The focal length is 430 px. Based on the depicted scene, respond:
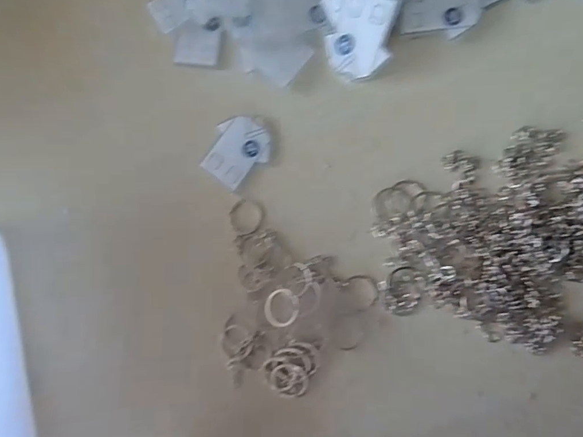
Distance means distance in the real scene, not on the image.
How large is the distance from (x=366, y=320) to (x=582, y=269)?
135 mm

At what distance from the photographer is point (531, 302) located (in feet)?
0.835

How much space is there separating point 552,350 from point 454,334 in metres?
0.057

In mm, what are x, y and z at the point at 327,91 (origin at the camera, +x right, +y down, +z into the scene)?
(26, -87, 312)

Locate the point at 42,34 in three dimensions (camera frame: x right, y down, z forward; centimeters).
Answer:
(-25.8, -18.9, 48.7)

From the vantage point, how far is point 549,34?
0.288 m

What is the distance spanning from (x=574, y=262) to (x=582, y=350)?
5.3 centimetres

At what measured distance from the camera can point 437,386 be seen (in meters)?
0.270

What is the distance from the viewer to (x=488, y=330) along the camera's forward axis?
0.262 metres

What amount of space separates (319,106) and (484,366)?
0.677 ft

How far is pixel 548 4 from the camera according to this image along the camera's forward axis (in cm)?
29.0

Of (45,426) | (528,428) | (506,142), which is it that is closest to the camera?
(528,428)

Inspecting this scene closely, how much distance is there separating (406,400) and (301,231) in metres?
0.133

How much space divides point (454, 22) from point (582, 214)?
14.9cm

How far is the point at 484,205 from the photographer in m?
0.276

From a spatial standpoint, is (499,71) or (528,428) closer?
(528,428)

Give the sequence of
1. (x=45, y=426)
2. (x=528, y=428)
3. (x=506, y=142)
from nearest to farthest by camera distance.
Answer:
(x=528, y=428) < (x=506, y=142) < (x=45, y=426)

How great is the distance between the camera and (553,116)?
0.911 feet

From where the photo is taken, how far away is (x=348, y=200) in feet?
0.982

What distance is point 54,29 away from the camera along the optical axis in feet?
1.612

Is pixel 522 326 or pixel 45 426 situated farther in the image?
pixel 45 426

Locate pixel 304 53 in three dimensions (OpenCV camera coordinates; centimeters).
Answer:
(1.0, -11.4, 31.8)

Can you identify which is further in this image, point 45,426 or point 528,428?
point 45,426
